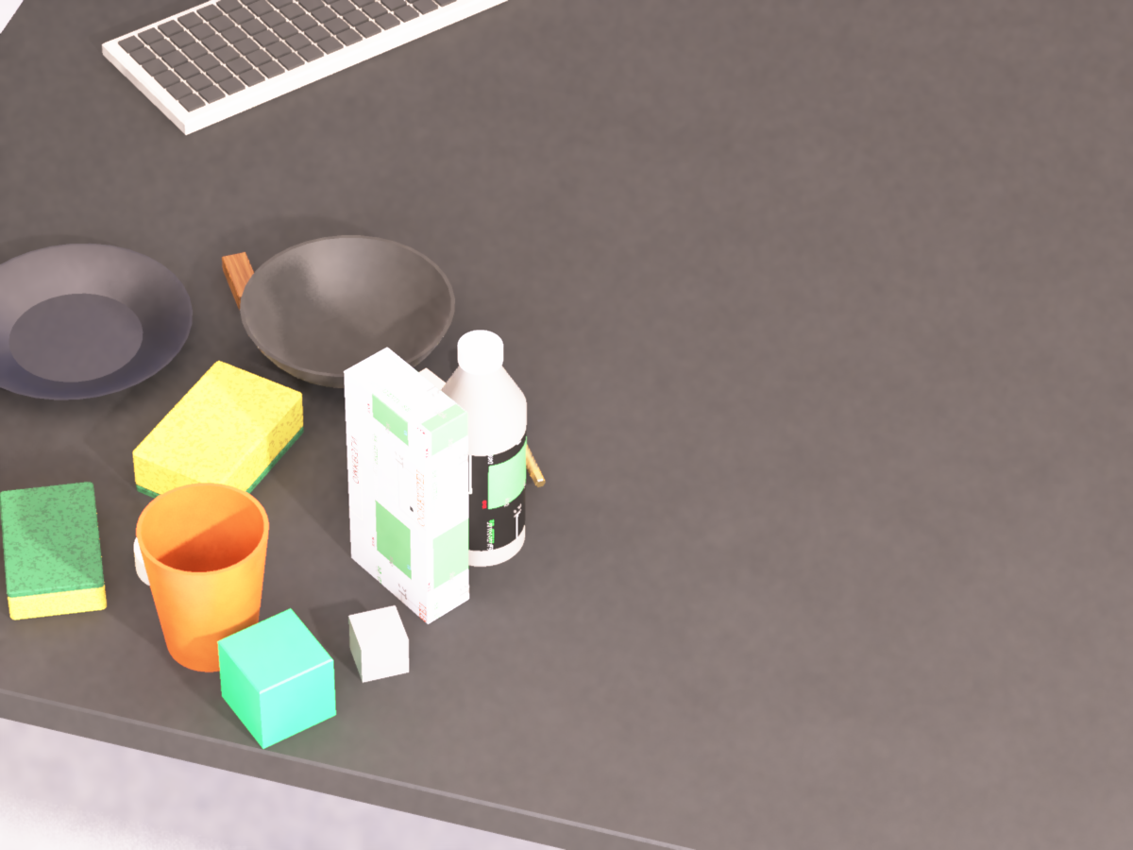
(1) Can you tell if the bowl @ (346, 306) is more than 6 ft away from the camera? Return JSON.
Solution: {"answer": true}
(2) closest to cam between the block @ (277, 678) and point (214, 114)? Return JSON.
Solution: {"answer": "block @ (277, 678)"}
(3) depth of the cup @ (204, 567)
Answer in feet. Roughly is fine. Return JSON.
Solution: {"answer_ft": 8}
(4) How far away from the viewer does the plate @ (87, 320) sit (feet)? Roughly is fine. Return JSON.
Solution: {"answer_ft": 8}
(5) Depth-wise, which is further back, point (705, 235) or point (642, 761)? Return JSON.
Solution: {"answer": "point (705, 235)"}
